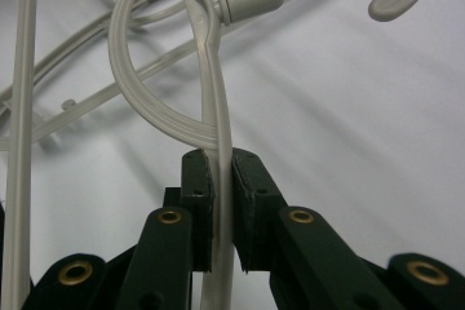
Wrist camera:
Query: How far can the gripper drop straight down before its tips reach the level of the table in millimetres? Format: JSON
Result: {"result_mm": 63}
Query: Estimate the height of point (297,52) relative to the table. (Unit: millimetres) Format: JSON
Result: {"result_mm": 0}
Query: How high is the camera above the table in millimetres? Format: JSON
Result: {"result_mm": 166}
